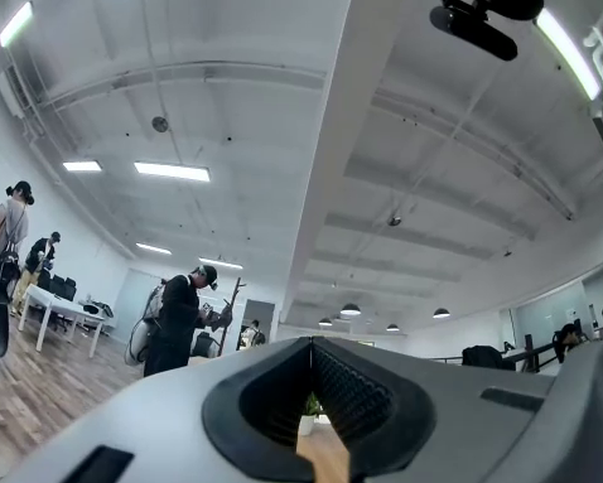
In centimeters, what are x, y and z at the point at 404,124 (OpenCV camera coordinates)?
(124.2, -145.1, 193.7)

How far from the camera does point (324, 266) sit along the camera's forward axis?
5284 mm

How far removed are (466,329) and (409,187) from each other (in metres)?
5.746

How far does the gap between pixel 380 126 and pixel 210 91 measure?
7.060ft

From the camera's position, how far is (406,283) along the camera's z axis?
18.435 feet

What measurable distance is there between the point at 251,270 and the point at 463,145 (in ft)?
18.935

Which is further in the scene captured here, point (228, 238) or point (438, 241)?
point (228, 238)

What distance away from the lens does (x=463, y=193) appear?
2575mm

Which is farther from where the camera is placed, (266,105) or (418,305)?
(418,305)

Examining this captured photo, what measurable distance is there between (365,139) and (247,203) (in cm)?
243.8

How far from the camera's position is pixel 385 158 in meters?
2.413

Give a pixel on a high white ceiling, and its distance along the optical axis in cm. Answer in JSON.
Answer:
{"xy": [326, 180], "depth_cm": 119.6}

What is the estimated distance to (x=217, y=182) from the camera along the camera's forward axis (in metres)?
3.252

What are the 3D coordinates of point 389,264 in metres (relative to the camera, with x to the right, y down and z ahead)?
(2.424, 0.627, 4.930)

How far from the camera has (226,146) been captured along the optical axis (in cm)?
260.7

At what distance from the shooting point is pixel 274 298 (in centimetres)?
556.9

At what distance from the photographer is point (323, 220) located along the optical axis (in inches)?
61.27

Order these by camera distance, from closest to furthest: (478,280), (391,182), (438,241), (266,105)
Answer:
(266,105), (391,182), (438,241), (478,280)
